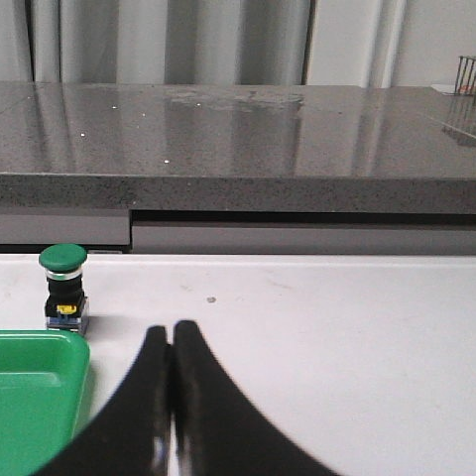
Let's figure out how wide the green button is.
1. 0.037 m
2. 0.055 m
1
